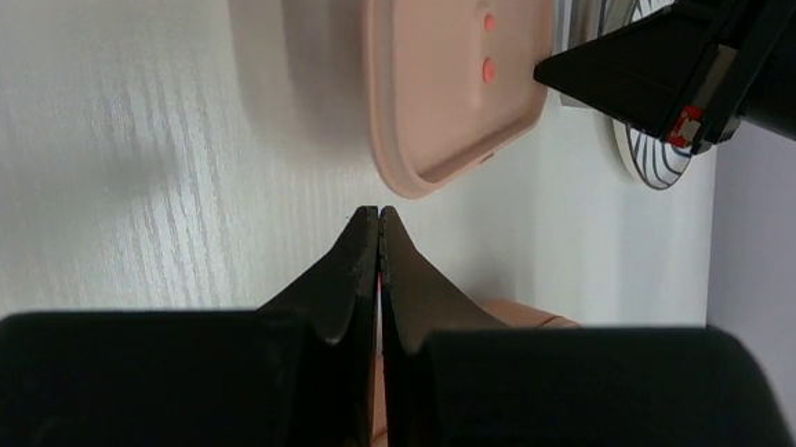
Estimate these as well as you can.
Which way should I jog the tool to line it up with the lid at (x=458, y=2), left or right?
My answer: right.
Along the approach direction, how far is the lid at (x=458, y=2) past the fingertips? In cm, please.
Close to 11.6 centimeters.
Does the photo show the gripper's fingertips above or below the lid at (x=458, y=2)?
In the photo, the gripper's fingertips are below the lid at (x=458, y=2).
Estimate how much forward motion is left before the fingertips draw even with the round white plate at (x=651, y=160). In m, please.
About 0.204 meters, forward only.
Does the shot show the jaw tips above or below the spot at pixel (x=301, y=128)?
The jaw tips appear below the spot at pixel (x=301, y=128) in the shot.
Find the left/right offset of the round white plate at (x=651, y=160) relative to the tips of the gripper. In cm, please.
That's 23.1 centimeters right.
